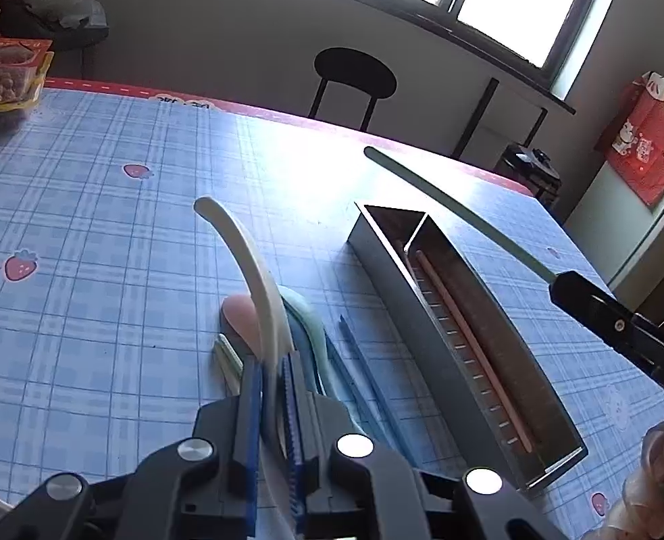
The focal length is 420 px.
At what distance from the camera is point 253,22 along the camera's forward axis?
1.070 meters

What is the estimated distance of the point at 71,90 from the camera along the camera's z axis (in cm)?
42.9

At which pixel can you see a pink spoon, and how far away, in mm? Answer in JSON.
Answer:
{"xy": [234, 310], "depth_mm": 266}

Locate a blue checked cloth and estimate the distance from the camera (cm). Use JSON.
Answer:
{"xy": [32, 212], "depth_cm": 26.5}

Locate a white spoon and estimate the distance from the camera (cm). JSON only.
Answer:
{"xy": [251, 266], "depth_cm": 13.4}

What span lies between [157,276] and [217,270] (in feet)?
0.156

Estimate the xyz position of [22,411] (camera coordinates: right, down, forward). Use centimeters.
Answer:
(-16.1, 7.7, 16.7)

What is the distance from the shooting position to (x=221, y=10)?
3.327 feet

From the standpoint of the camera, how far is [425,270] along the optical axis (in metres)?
0.413

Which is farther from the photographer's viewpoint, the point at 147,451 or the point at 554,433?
the point at 554,433

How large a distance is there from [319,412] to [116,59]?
1.284 m

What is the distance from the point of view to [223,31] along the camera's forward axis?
1.060 metres

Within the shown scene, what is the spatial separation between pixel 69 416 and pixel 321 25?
4.197 ft

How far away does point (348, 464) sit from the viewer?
0.247ft

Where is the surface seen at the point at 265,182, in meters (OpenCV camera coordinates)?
(-0.068, -0.091, 0.423)

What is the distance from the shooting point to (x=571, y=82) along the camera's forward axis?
1536mm

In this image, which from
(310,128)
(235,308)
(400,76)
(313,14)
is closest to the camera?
(235,308)

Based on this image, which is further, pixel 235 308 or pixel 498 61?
pixel 498 61

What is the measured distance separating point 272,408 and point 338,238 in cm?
29.7

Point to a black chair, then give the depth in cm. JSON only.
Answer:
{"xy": [355, 69], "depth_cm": 110.1}

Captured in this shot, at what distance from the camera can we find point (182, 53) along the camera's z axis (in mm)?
1065
